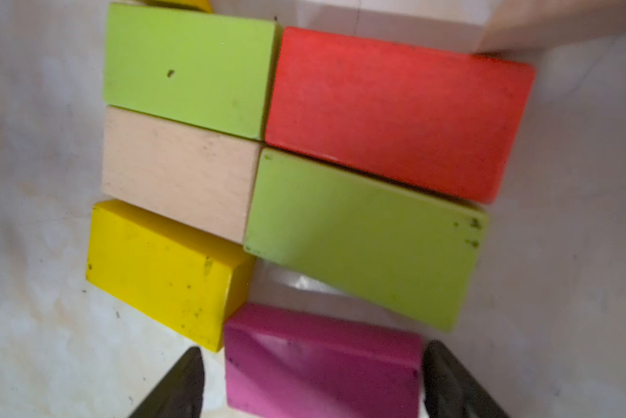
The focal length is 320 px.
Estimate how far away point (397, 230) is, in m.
0.08
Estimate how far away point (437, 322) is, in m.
0.08
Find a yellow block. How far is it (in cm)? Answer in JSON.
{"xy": [161, 265], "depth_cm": 10.9}
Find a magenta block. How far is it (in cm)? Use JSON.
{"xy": [325, 375], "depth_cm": 9.4}
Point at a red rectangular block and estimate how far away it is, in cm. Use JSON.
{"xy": [411, 114], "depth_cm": 7.7}
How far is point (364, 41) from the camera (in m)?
0.08
